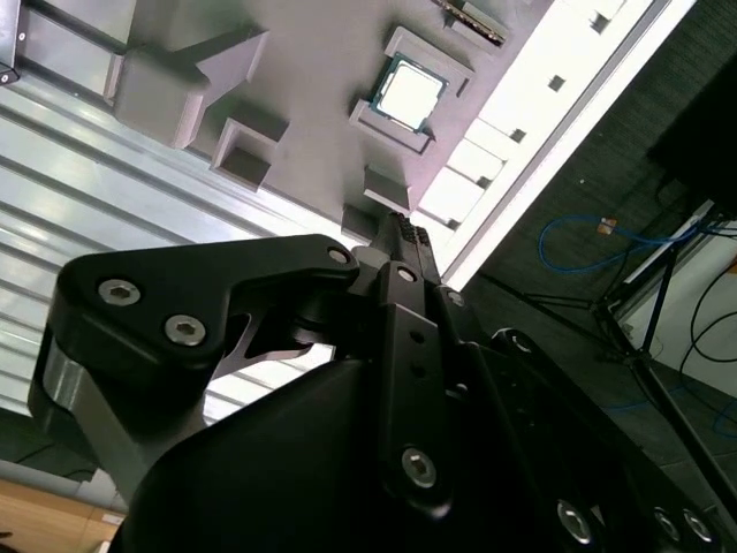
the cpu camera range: 11.1 in
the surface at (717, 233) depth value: 42.5 in
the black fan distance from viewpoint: can't see any black fan
